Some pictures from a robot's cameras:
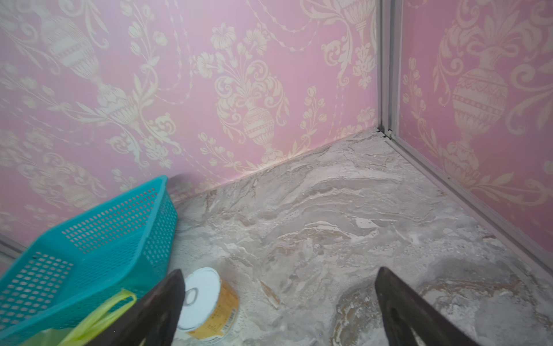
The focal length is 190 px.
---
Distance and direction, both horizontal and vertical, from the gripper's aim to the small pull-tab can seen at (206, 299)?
It needs 95 millimetres left and 178 millimetres down.
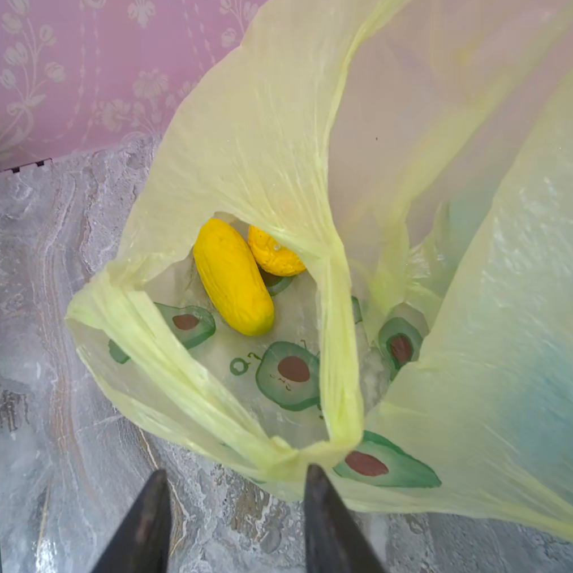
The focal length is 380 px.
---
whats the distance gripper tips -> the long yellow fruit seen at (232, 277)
Something like 230 millimetres.
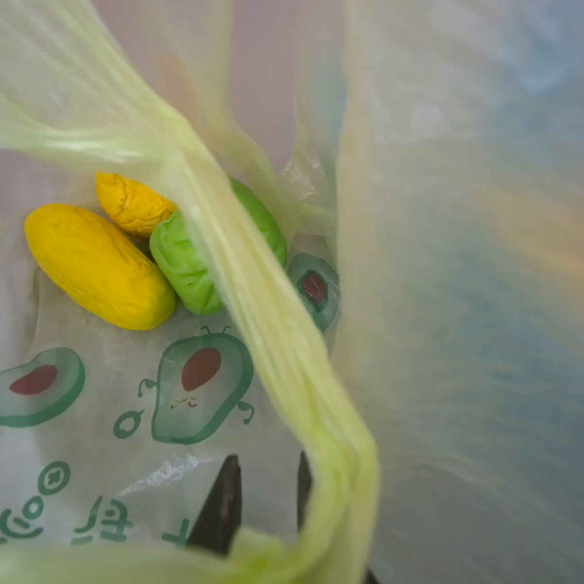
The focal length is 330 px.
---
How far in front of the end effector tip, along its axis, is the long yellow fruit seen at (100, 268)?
Looks like 117 millimetres.
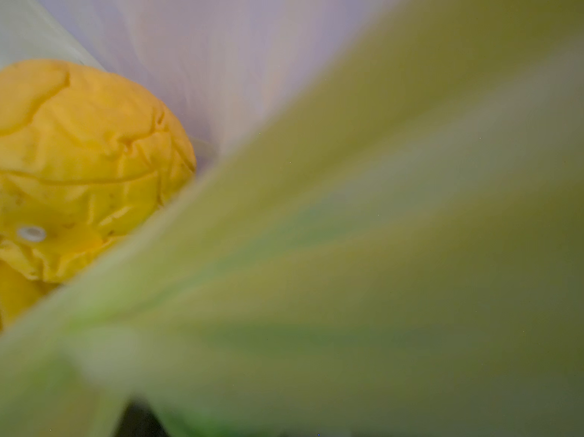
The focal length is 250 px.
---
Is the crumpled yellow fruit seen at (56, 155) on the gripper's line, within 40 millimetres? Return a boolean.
false
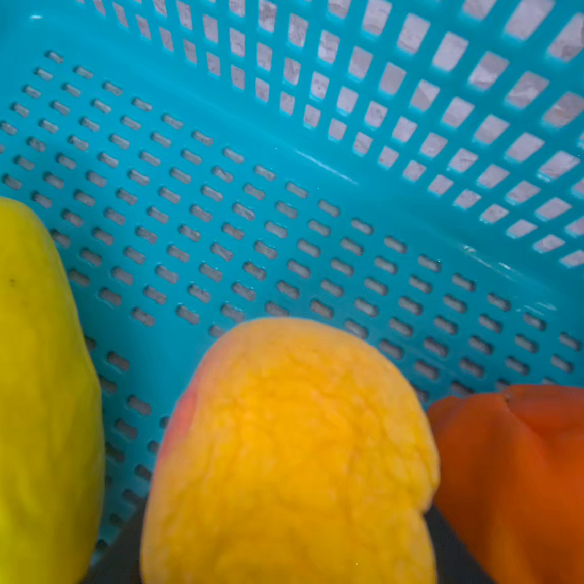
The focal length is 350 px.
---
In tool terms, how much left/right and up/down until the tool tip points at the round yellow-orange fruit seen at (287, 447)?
Needs 2 millimetres right and 34 millimetres up to point at the round yellow-orange fruit seen at (287, 447).
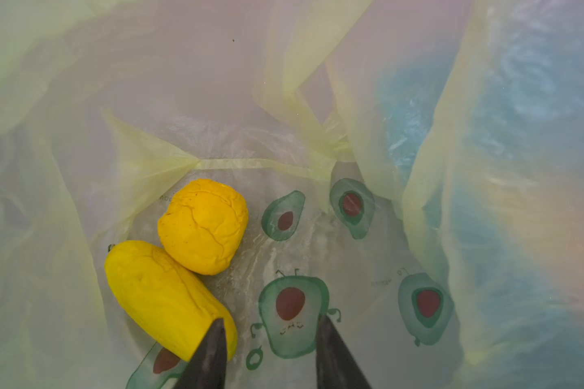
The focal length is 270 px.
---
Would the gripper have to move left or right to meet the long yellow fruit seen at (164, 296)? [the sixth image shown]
I'm going with left.
